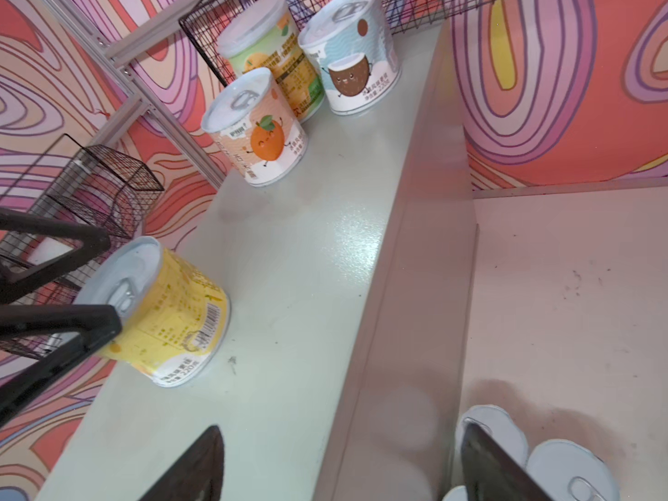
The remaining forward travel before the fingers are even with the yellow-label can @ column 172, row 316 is 9.2 centimetres.
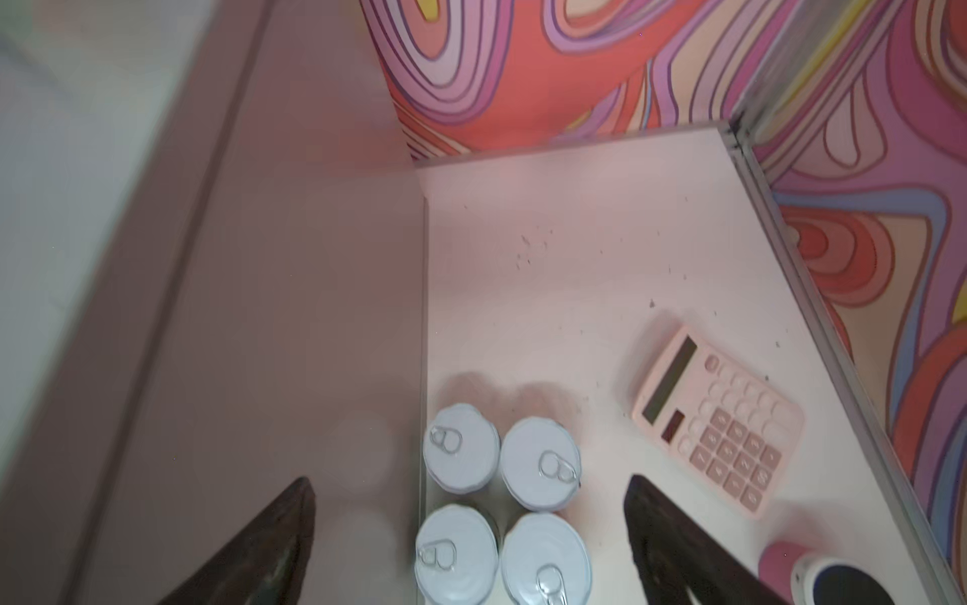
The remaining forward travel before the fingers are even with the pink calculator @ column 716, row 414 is 19.3 centimetres.
